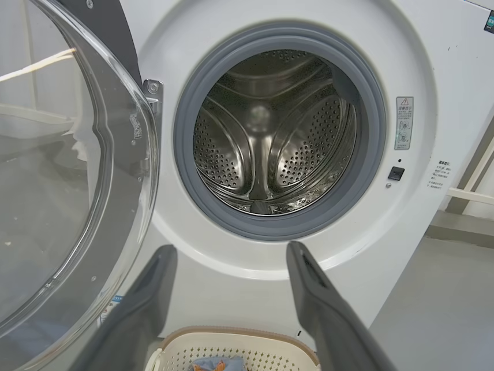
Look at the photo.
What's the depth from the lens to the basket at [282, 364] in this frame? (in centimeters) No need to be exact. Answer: 54cm
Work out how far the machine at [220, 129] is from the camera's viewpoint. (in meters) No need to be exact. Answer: 0.73m
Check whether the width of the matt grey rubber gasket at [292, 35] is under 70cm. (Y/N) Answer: Y
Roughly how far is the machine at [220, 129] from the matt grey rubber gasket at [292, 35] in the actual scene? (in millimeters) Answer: 374mm
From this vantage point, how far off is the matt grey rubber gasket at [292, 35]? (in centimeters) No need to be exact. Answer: 37cm
